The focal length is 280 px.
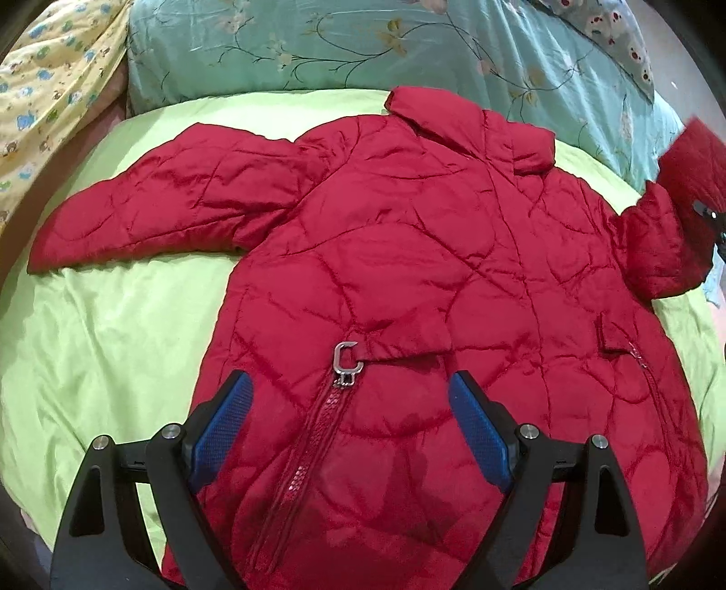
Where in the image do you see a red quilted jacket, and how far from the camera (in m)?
(409,272), 0.193 m

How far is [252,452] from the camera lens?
0.409 feet

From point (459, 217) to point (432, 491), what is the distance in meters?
0.215

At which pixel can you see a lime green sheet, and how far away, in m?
(114,327), 0.186 m

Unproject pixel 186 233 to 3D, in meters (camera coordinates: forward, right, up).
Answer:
(0.211, -0.144, 0.057)

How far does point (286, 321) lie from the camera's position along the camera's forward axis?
0.169 m

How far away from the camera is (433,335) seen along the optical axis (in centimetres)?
14.8

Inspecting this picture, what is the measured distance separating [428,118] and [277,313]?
29.4cm

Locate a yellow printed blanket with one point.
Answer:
(46, 82)

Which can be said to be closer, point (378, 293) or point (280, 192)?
point (378, 293)

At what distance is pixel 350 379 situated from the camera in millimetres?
156

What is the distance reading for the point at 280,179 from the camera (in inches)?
8.59

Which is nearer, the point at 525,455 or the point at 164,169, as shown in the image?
the point at 525,455

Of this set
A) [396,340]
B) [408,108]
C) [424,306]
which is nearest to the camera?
[396,340]

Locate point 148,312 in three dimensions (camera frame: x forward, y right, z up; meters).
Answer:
(0.202, -0.179, -0.013)

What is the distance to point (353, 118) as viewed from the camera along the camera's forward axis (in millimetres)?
299

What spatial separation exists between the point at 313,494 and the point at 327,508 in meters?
0.011

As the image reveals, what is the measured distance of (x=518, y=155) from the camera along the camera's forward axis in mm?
293

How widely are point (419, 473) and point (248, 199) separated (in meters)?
0.230

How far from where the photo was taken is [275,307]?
0.173 metres
